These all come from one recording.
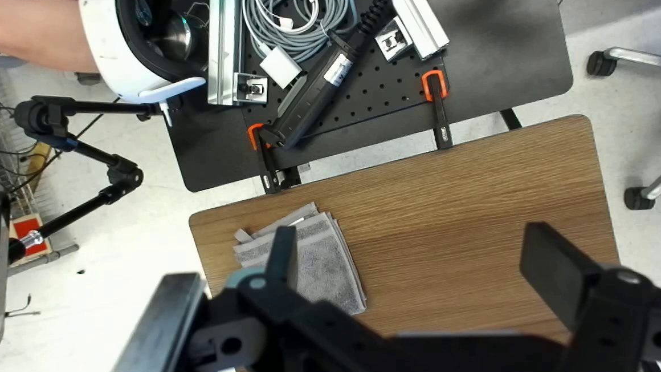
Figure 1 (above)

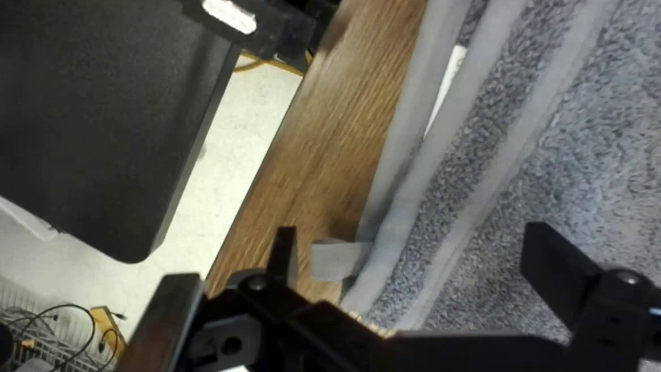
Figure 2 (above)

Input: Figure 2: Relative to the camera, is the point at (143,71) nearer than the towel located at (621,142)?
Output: no
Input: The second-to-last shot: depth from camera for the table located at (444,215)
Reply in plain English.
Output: It's 0.628 m away.
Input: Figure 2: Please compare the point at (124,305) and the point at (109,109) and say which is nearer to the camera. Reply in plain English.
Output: The point at (109,109) is nearer the lens.
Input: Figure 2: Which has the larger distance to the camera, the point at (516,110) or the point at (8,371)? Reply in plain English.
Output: The point at (8,371), it's more distant.
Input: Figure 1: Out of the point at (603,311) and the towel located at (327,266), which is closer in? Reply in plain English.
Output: That's the point at (603,311).
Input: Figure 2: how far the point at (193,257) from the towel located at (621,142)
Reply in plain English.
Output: Roughly 1.131 m.
